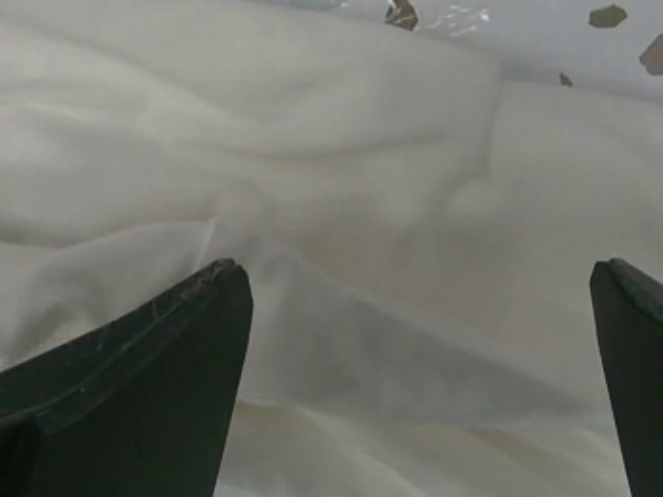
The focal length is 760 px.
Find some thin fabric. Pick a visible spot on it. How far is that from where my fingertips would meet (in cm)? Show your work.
Where the fingertips would meet: at (418, 277), depth ≈ 14.9 cm
Thin fabric: at (41, 135), depth ≈ 21.5 cm
Ahead = object depth - fingertip depth = 21.5 - 14.9 = 6.6 cm
Right of the fingertips ≈ -10.9 cm
Down from the fingertips ≈ -3.3 cm
Distance = √(ahead² + right² + down²) = √(6.6² + (-10.9)² + (-3.3)²) = 13.2 cm
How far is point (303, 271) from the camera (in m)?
0.214
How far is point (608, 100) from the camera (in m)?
0.212
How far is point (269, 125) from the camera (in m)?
0.215
